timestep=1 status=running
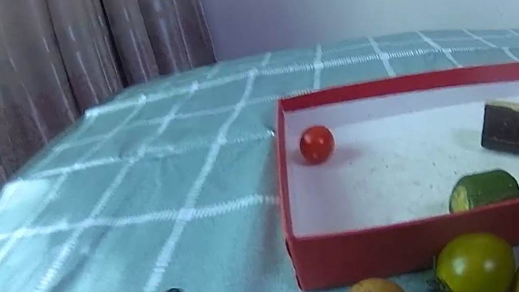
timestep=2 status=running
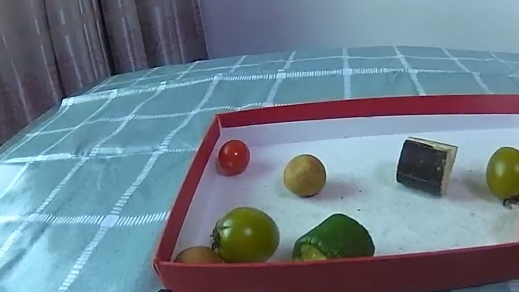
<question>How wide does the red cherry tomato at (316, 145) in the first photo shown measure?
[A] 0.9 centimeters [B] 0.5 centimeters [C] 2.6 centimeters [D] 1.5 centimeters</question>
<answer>[C] 2.6 centimeters</answer>
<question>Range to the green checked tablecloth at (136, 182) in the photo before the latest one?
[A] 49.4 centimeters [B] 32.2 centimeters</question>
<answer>[B] 32.2 centimeters</answer>
